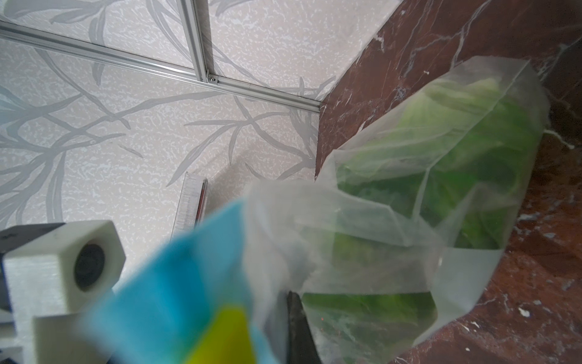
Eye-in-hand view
Operator: Is the camera more than 3 inches away from pixel (502, 339)? Write 1 for yes and 0 for no.
Robot: 1
Operator: Is the camera more than 20 inches away from pixel (232, 164)? Write 1 for yes and 0 for no.
Robot: 1
Operator: Is the camera more than 40 inches away from pixel (136, 238)? Write 1 for yes and 0 for no.
Robot: 0
